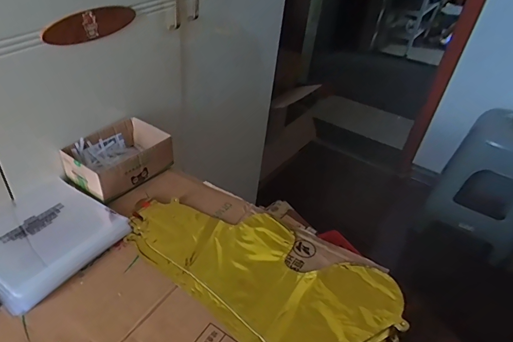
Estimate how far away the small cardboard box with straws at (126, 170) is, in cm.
75.6
